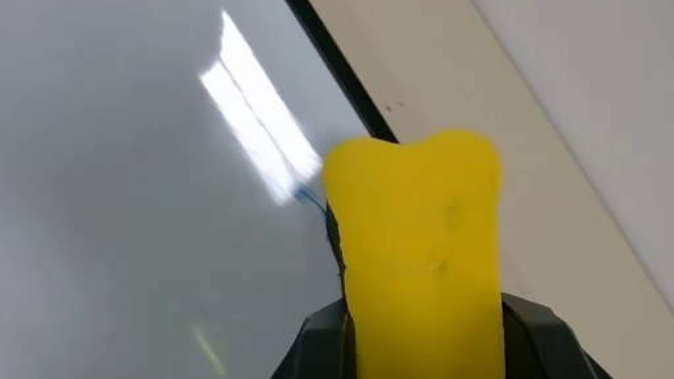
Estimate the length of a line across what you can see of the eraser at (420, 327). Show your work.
Real size: about 2.4 cm
Opposite edges: (356, 333), (500, 321)
Size in pixels = sqrt((500 - 356)^2 + (333 - 321)^2) = 144 px
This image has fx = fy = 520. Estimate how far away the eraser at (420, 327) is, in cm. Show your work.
Depth = focal length * real size / size in pixels = 520 * 2.4 / 144 = 8.7 cm
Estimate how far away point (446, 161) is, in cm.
9.4
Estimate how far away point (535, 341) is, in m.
0.076
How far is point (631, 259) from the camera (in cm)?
16.7
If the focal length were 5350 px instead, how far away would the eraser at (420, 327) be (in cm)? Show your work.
Depth = focal length * real size / size in pixels = 5350 * 2.4 / 144 = 89.2 cm
